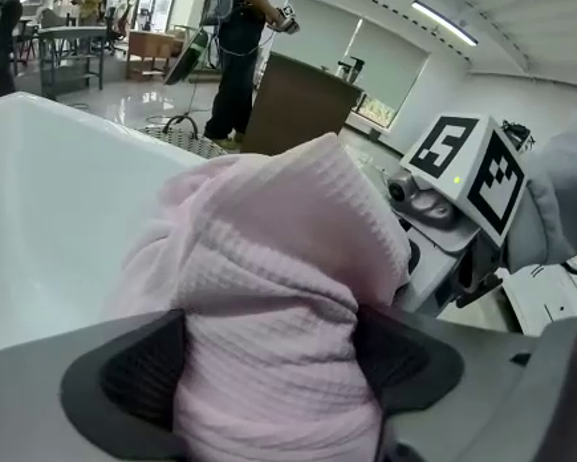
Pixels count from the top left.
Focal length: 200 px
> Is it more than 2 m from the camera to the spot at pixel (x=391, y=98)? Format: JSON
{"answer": true}
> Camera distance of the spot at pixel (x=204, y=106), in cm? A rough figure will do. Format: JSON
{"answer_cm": 204}
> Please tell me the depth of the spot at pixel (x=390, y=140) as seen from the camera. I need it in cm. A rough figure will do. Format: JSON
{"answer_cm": 451}
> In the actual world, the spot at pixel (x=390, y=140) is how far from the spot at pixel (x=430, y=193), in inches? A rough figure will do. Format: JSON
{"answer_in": 217}
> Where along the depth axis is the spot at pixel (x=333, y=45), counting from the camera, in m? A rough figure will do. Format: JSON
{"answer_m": 3.45}
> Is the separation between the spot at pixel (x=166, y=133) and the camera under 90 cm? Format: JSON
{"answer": true}
